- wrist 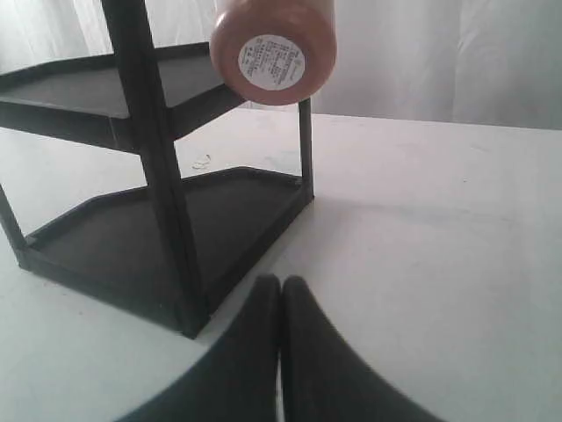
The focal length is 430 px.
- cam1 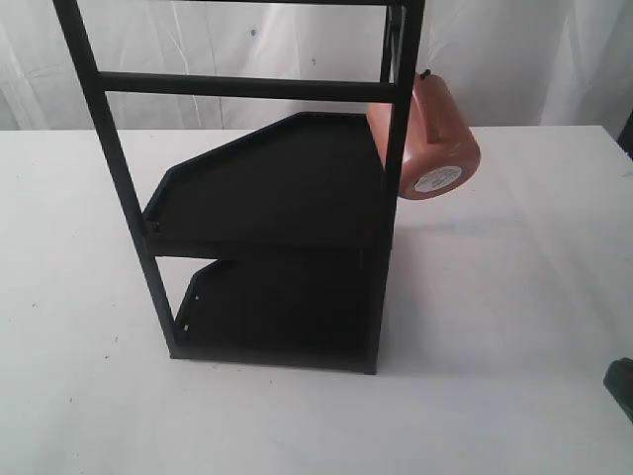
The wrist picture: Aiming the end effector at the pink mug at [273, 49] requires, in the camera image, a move up.
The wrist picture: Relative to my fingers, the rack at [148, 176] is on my left.
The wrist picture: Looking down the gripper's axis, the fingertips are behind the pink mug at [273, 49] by 19.5cm.
